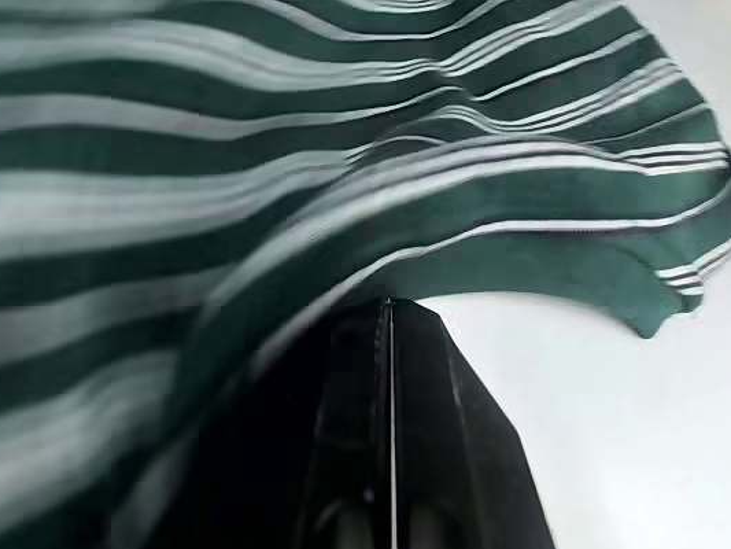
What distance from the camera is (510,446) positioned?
55mm

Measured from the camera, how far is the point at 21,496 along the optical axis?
10.3 centimetres

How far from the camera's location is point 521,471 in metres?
0.053

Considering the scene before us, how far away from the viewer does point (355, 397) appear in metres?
0.058

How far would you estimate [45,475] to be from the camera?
0.106 metres

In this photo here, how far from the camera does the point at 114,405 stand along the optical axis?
0.114 m
